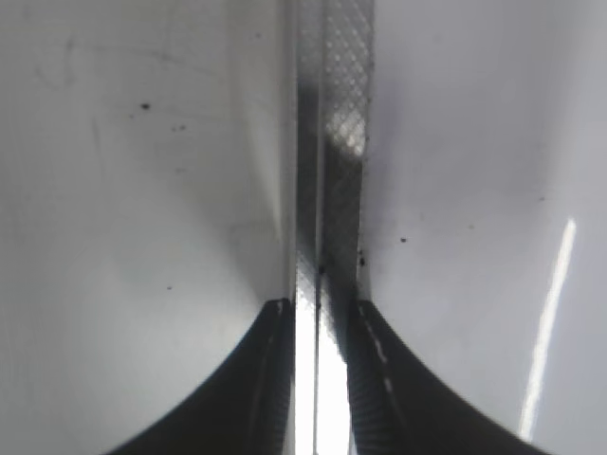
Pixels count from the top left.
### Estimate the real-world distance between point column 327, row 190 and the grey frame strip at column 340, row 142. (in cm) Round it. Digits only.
1

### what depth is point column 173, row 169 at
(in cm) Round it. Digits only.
12

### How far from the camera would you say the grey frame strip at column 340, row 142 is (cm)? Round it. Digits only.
11

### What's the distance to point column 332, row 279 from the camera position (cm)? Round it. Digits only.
12

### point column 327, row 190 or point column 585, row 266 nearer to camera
point column 327, row 190

